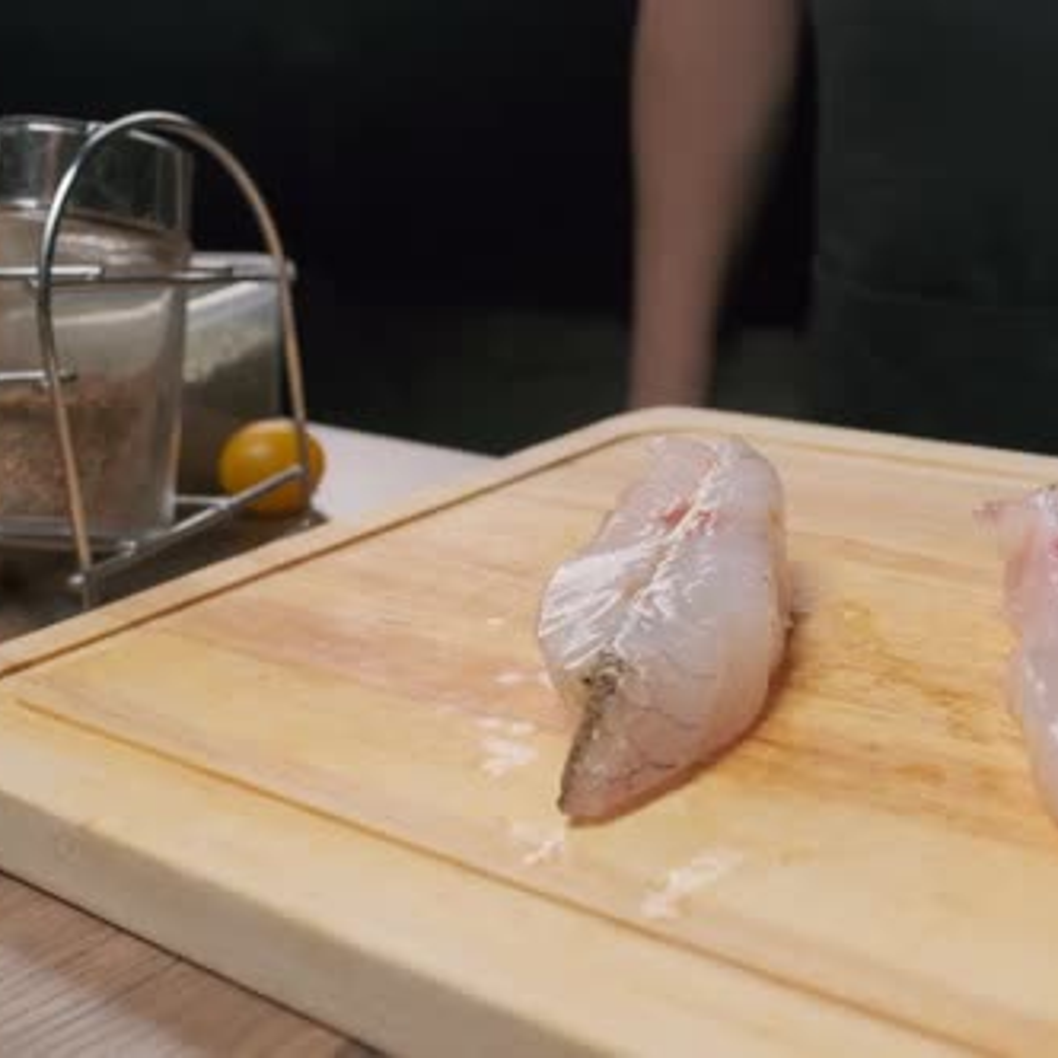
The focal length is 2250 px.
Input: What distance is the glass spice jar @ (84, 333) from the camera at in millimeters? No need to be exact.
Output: Approximately 580 mm
